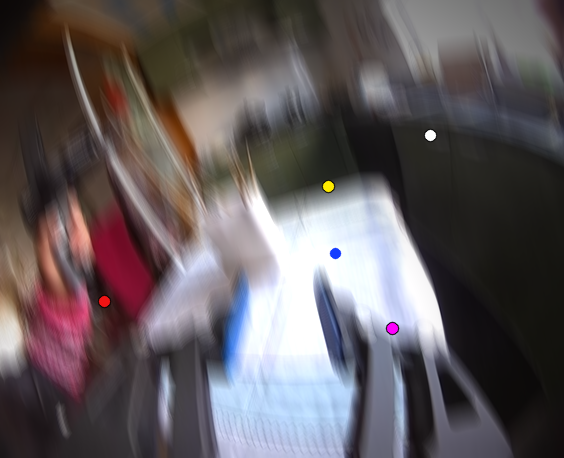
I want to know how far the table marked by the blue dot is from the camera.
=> Around 14.7 inches
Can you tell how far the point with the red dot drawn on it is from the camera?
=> Around 65.7 inches
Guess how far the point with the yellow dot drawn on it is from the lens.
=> Around 77.1 inches
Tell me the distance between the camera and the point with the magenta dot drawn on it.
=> Around 8.7 inches
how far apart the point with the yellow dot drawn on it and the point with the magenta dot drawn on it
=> Around 72.6 inches
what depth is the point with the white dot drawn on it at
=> Around 24.4 inches
